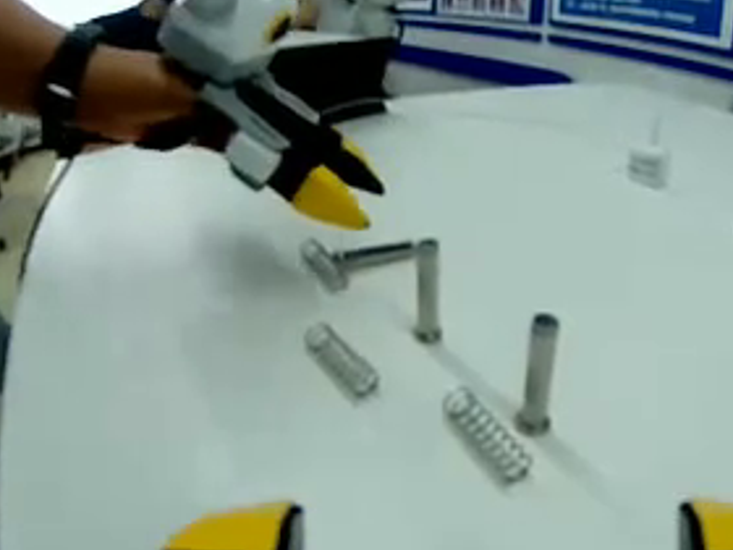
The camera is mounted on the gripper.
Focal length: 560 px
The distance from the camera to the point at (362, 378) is 26.6cm.
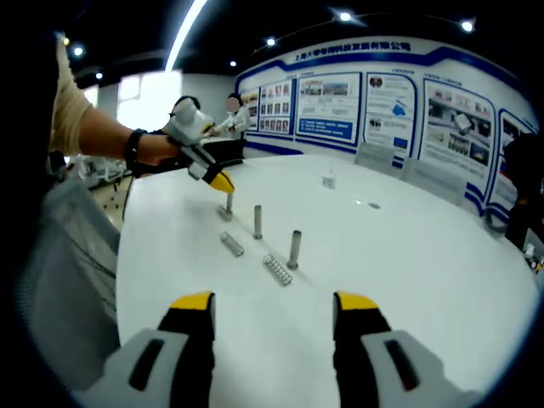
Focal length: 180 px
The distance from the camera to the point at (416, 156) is 146.6cm.
